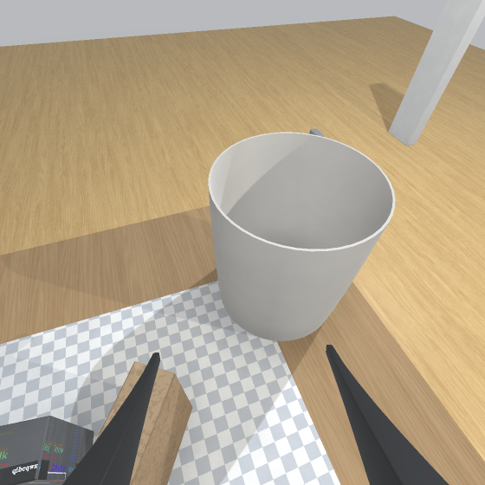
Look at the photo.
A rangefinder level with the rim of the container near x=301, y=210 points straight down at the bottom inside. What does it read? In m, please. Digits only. 0.15
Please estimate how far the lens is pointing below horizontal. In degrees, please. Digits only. 50
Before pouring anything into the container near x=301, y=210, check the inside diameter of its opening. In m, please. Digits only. 0.13
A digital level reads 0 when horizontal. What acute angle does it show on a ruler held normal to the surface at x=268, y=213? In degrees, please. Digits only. 2
